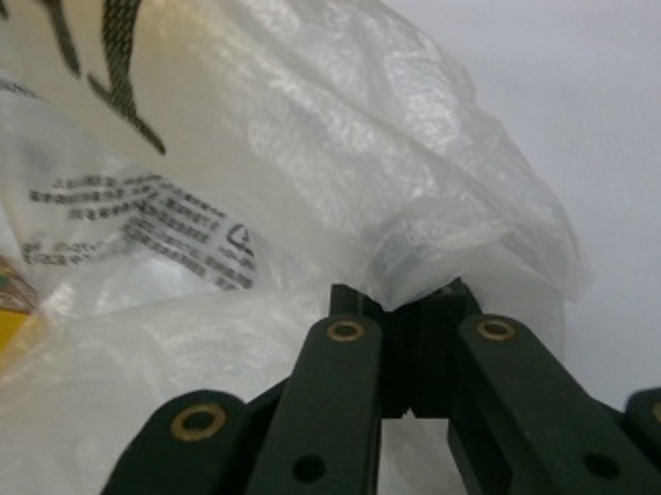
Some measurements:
camera depth of the point at (x=573, y=50):
16 centimetres.
distance from camera to the point at (x=27, y=207):
15 centimetres.
the point at (x=422, y=106) depth estimate:
13 centimetres.
farther item, the point at (x=620, y=361) vs the point at (x=155, y=205):
The point at (x=155, y=205).
distance from camera to the point at (x=73, y=203):
14 centimetres.
spatial distance the point at (x=73, y=203) to the point at (x=620, y=361):
17 centimetres.
spatial distance the point at (x=27, y=355) to the point at (x=27, y=207):
5 centimetres.
the point at (x=27, y=355) camera depth:
13 centimetres.
